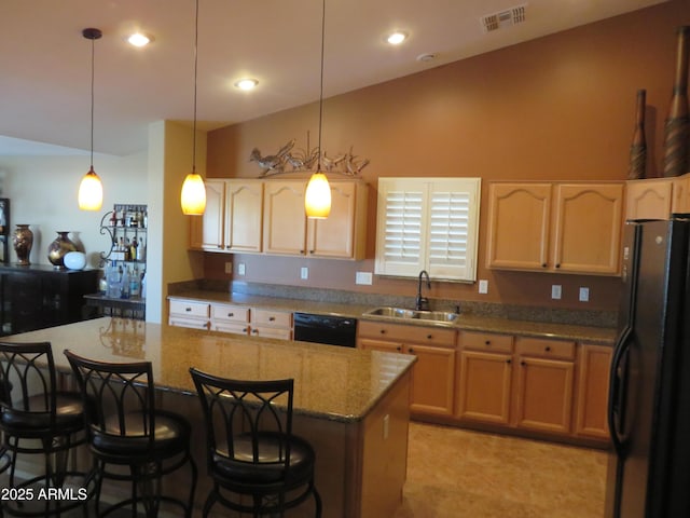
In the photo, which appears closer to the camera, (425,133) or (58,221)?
(425,133)

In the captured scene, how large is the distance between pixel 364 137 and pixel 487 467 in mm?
2995

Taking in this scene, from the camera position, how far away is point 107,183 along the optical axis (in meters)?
6.14

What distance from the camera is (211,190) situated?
15.9 feet

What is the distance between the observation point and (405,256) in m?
4.38

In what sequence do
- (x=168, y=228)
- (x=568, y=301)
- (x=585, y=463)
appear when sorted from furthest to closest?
1. (x=168, y=228)
2. (x=568, y=301)
3. (x=585, y=463)

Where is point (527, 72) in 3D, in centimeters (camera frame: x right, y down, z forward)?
(154, -157, 402)

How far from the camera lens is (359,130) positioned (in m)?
4.56

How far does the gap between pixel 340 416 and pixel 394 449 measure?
0.84 m

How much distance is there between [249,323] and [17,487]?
2165 millimetres

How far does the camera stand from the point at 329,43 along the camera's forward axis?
349 centimetres

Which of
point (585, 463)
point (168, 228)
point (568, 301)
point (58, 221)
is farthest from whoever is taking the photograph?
point (58, 221)

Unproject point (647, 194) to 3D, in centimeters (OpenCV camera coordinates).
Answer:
(216, -46, 340)

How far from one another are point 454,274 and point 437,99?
1583 mm

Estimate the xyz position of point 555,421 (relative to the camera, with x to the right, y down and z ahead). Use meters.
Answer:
(1.61, 1.24, 3.63)

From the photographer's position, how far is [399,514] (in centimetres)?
271

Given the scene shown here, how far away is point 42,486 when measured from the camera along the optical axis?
108 inches

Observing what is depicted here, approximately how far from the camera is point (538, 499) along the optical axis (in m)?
2.92

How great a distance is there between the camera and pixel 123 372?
1.96 metres

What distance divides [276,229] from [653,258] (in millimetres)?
3432

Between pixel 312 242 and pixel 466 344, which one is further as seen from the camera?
pixel 312 242

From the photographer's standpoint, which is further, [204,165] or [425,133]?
[204,165]

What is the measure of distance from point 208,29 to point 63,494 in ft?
9.50
